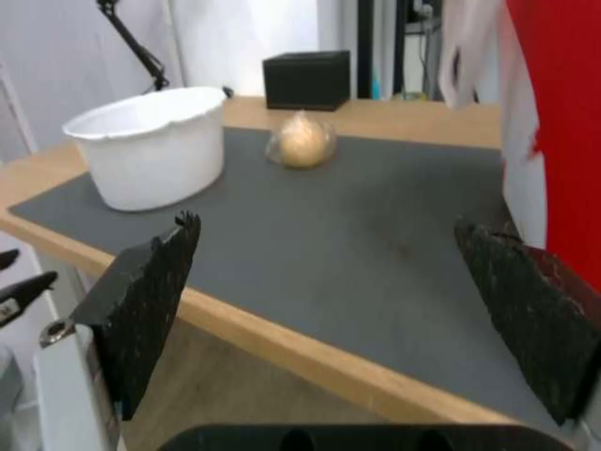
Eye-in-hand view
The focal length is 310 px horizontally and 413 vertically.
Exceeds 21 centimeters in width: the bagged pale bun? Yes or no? no
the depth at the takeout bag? about 17.1 centimeters
